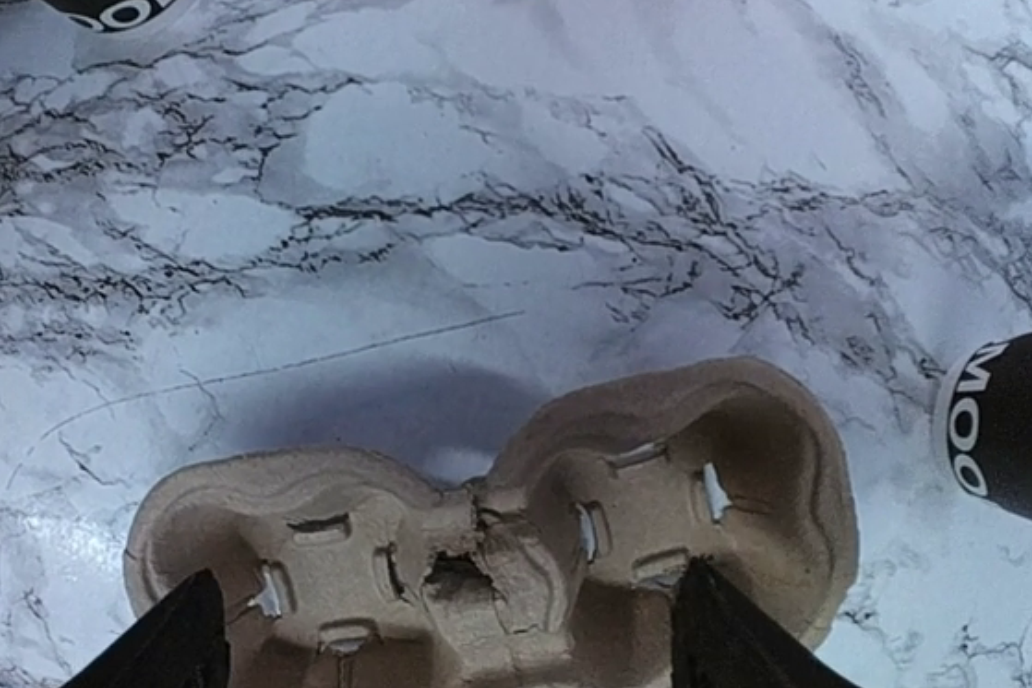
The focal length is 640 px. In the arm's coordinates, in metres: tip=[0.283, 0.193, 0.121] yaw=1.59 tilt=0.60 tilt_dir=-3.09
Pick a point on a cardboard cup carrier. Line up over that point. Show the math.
Cardboard cup carrier: at (495, 561)
Going straight down, the gripper lands at: (453, 518)
Offset right in the image ~ 0.011 m
Offset up in the image ~ -0.012 m
Image right, in the arm's axes = (cos(yaw), sin(yaw)) = (cos(1.59), sin(1.59)) = (-0.019, 1.000)
Image up, in the arm's axes = (-sin(yaw), cos(yaw)) = (-1.000, -0.019)
Move = offset right * image right + offset up * image up = 0.011 * (-0.019, 1.000) + (-0.012) * (-1.000, -0.019) = (0.012, 0.011) m
New position = tip + move = (0.283, 0.193) + (0.012, 0.011) = (0.295, 0.204) m
Distance to move = sqrt(0.012**2 + 0.011**2) = 0.016 m
Lined up before moving (within 0.02 m)? 0.016 < 0.02, so yes
